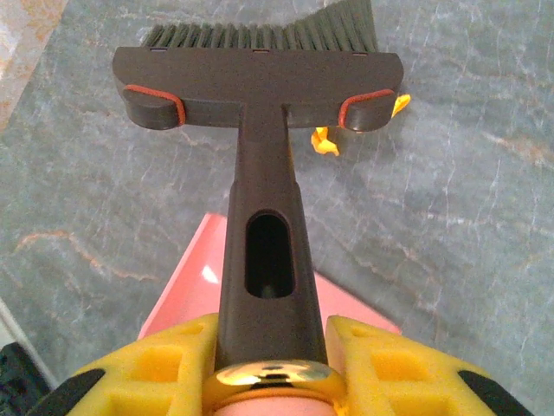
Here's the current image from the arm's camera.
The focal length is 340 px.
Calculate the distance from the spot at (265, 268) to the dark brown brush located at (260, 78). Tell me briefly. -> About 9.8cm apart.
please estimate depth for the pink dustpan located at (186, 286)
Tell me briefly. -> Estimated at 26.3cm.
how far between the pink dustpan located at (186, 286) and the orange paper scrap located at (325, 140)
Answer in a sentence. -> They're about 15.4cm apart.
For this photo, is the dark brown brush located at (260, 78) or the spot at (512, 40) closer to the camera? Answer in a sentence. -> The dark brown brush located at (260, 78) is nearer the lens.
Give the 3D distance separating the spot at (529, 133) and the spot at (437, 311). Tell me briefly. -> About 11.1cm.
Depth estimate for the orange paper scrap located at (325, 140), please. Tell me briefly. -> Looks like 20.8cm.
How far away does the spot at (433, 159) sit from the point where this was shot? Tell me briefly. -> 19.8cm.
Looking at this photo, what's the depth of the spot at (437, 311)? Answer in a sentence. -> Its depth is about 19.7cm.
